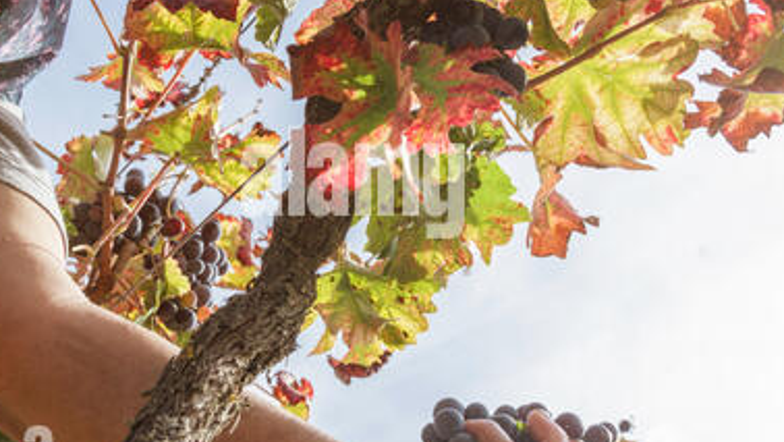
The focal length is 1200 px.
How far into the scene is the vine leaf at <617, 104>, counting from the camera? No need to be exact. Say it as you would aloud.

seventy-seven centimetres

